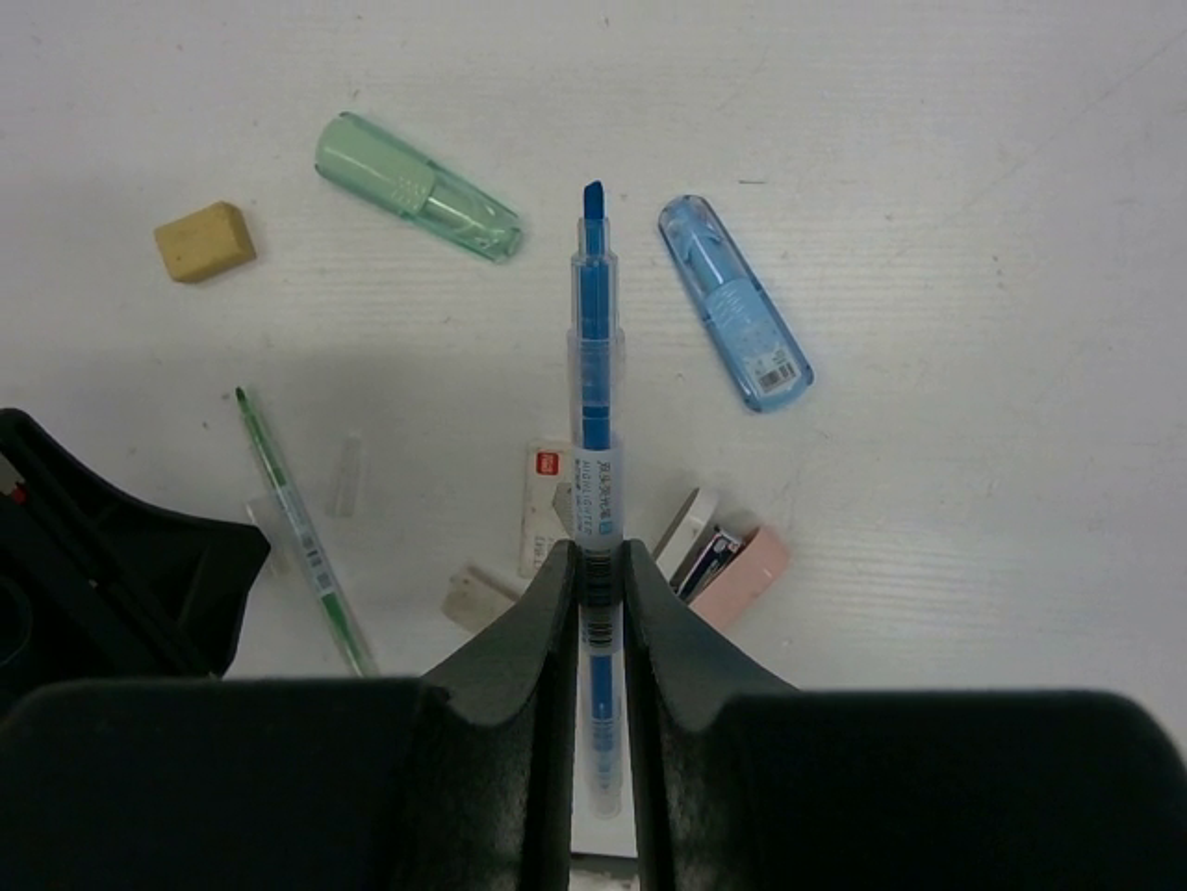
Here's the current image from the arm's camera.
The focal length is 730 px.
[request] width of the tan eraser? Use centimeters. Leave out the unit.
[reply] 2.5
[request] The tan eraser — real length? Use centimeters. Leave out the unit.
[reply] 3.7
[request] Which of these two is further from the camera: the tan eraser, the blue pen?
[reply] tan eraser
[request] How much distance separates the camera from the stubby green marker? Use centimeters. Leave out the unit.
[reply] 27.4
